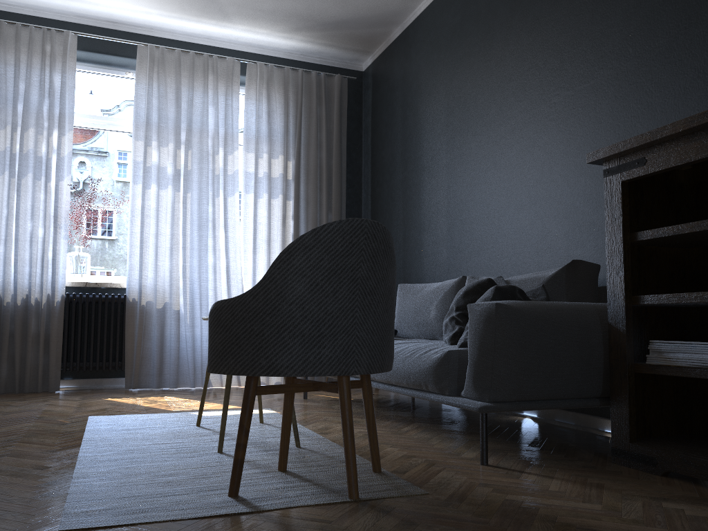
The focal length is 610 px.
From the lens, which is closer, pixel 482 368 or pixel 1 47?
pixel 482 368

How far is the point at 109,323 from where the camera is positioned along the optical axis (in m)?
4.90

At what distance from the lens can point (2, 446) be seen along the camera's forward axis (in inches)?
98.4

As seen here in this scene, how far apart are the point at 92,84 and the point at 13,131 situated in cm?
89

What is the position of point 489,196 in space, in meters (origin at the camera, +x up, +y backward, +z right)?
(0.49, -3.82, 0.84)

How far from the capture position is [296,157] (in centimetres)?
536

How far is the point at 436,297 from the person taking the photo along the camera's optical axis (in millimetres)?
3643

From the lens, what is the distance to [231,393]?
4.52 m

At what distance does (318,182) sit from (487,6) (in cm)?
210

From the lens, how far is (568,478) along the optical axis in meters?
2.02

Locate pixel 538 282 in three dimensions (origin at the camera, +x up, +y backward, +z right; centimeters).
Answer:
(-3, -279, 84)

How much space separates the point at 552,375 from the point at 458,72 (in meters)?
2.65

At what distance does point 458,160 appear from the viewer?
165 inches

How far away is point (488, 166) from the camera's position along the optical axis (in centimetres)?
384

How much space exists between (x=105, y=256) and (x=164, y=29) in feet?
6.50

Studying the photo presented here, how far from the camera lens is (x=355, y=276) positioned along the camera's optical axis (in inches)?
70.4

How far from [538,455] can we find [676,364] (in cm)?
64

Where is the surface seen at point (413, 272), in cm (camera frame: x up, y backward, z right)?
(3, -476, 46)

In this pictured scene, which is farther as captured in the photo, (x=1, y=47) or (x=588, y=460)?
(x=1, y=47)

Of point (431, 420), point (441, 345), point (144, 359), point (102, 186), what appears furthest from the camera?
point (102, 186)

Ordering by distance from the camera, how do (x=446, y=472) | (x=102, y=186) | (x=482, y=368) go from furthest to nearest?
1. (x=102, y=186)
2. (x=482, y=368)
3. (x=446, y=472)

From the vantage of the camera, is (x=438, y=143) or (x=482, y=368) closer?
(x=482, y=368)

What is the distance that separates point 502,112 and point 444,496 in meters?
2.60
